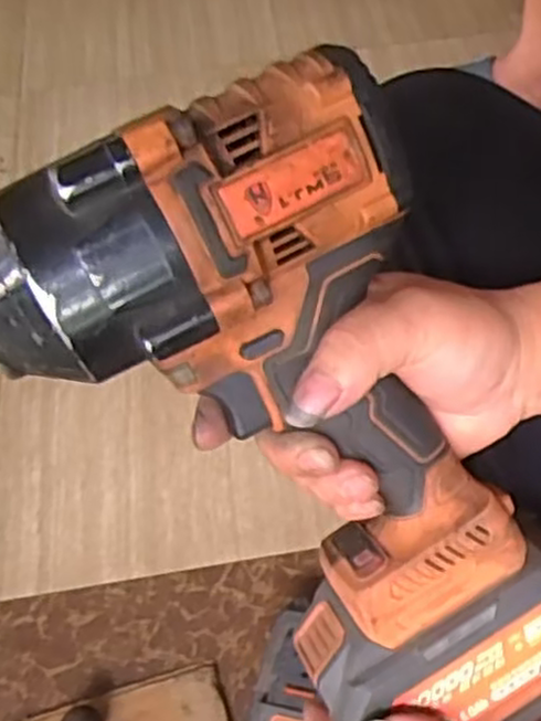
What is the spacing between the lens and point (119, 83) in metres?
1.284

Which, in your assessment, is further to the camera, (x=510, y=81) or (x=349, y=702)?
(x=510, y=81)

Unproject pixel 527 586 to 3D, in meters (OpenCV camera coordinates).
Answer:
(0.103, 0.091, 0.314)

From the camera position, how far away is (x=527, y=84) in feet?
3.405

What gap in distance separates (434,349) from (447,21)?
3.738ft

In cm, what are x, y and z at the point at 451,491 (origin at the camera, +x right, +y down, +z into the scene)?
(7.3, 5.3, 32.0)

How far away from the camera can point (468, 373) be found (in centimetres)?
29.8

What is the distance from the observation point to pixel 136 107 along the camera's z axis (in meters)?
1.274

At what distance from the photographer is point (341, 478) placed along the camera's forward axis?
0.306 meters

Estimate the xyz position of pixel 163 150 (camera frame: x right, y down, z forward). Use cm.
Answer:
(-3.1, -6.2, 25.5)

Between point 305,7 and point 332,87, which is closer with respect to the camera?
point 332,87

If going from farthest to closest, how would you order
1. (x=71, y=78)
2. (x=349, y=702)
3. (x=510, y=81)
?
(x=71, y=78) > (x=510, y=81) > (x=349, y=702)

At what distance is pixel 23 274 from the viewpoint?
256mm

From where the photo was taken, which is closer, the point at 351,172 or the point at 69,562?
the point at 351,172

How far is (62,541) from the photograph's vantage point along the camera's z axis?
2.666 ft

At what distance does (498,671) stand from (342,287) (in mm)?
170

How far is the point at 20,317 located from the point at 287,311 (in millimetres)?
88

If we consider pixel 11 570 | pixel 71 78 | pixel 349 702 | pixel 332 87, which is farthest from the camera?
pixel 71 78

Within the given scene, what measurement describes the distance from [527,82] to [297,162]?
34.72 inches

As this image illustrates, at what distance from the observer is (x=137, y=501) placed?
82.3 cm

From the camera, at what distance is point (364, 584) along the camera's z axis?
310 millimetres

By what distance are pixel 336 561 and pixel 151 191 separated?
0.166 metres

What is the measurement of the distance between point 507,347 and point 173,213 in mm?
132
